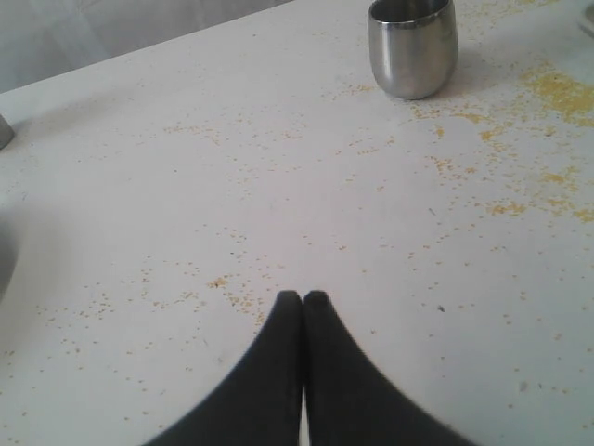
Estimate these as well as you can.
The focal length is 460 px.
Depth to the surface at (504, 38), please. 17.4 in or so.
How far off is the surface at (94, 25) from the surface at (570, 203)? Approximately 28.3 in.
The surface at (94, 25): less than 43 in from camera? yes
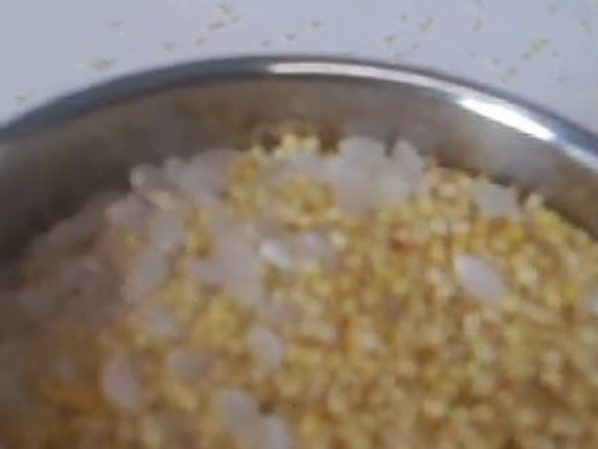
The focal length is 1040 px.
Depth to the surface at (582, 39), please. 8.4 in or so.
How far off is the surface at (15, 104) from the surface at (39, 68)? Approximately 0.4 in.
The surface at (37, 34): less than 11 in from camera? yes
